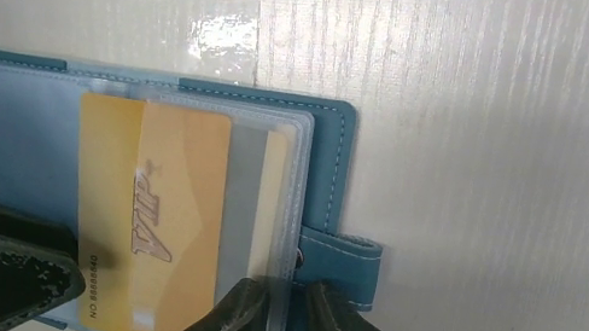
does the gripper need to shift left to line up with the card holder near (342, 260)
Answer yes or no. No
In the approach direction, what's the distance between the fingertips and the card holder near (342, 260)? 0.7 centimetres along the approach axis.
